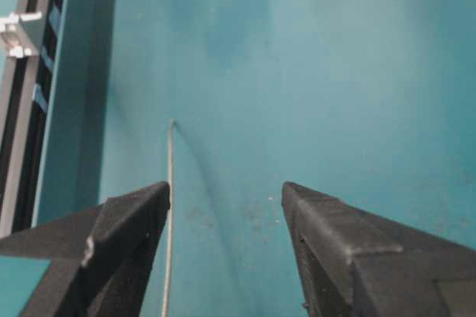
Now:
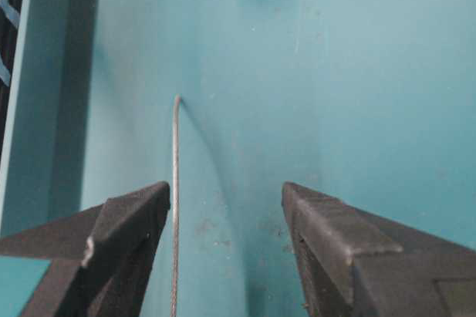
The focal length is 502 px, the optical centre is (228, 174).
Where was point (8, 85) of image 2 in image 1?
[45, 113]
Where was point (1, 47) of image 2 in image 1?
[42, 84]
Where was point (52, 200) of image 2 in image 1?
[77, 198]
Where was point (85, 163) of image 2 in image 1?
[102, 170]
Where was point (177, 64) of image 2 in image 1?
[173, 97]
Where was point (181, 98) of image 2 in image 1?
[175, 121]
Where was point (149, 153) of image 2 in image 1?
[151, 162]
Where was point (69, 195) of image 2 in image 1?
[90, 194]
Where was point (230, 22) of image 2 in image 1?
[212, 66]
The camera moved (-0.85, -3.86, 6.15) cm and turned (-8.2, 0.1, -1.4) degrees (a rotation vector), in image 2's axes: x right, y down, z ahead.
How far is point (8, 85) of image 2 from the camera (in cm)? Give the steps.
In image 1: (45, 113)
Lens distortion: small
Without the rotation = (45, 113) rotated by (8.2, -0.1, 1.4) degrees = (41, 34)
Shift in y = 34 - 85 = -51 px
Pixels from centre = 34 - 174 = -140 px
Depth = (focal length × move down - pixels from centre × move ahead) / shift = (502 × (-3.86) - (-140) × 6.15) / (-51) = (-1937.72 - (-861)) / (-51) = -1076.72 / (-51) = 21.1 cm
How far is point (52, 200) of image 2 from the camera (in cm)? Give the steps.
In image 1: (77, 198)
Lens distortion: small
Without the rotation = (77, 198) rotated by (8.2, -0.1, 1.4) degrees = (76, 122)
Shift in y = 122 - 200 = -78 px
Pixels from centre = 122 - 174 = -52 px
Depth = (focal length × move down - pixels from centre × move ahead) / shift = (502 × (-3.86) - (-52) × 6.15) / (-78) = (-1937.72 - (-319.8)) / (-78) = -1617.92 / (-78) = 20.7 cm
